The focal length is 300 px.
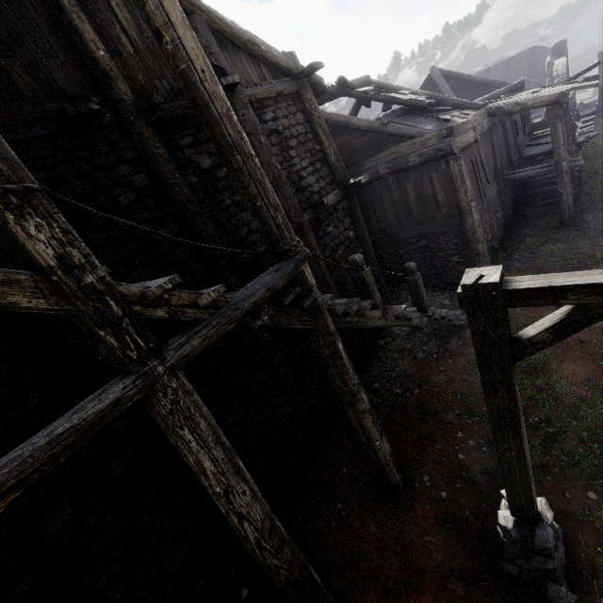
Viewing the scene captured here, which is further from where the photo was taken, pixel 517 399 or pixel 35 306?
pixel 517 399

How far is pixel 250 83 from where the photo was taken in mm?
6641

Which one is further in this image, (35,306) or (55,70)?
(55,70)

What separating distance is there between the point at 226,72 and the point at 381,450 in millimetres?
7899

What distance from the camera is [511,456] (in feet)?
11.1

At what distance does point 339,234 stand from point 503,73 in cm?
5194

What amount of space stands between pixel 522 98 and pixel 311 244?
37.3 ft

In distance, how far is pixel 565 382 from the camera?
6676 mm

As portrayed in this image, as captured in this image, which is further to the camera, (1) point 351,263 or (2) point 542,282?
(1) point 351,263

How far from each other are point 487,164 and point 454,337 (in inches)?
306

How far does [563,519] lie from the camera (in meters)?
4.73

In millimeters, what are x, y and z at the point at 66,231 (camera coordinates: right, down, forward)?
(-1869, -558, 2396)

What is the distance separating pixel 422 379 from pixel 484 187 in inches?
320

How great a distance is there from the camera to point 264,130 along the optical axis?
6.84m

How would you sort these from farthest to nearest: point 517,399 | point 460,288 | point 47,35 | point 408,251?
point 408,251
point 47,35
point 517,399
point 460,288

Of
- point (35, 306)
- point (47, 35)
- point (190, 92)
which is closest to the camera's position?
point (35, 306)

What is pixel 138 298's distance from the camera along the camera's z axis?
2.78 metres

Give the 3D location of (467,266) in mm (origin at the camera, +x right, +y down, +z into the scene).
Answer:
(5869, -1247, 10641)

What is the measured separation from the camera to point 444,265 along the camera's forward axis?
11.2 meters

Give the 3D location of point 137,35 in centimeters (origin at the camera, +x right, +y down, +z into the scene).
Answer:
(-270, -437, 495)

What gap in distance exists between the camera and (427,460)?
633 centimetres

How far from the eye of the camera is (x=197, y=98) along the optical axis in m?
3.38

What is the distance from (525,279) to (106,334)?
3.50 meters
